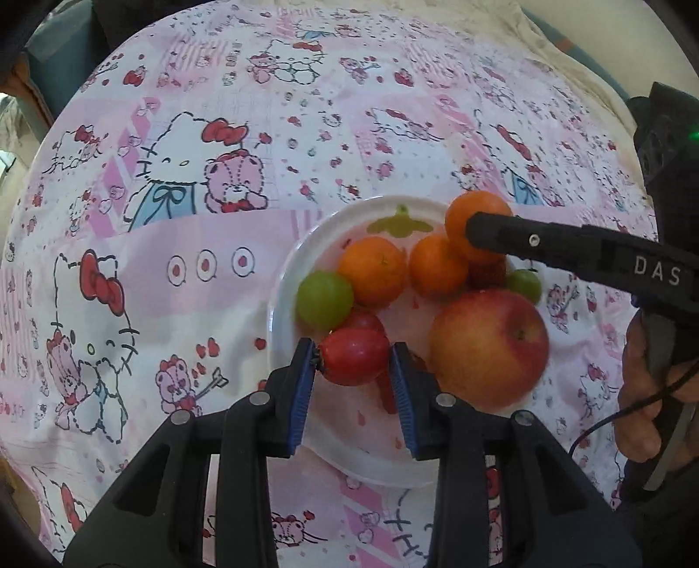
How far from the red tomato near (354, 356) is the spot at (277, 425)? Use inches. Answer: 1.9
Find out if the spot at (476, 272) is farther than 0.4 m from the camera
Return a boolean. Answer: False
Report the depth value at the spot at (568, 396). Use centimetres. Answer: 17.5
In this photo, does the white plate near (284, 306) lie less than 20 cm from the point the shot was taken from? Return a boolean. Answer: True
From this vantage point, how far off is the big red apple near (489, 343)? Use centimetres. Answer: 12.3
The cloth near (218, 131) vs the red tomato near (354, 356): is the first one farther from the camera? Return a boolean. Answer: True
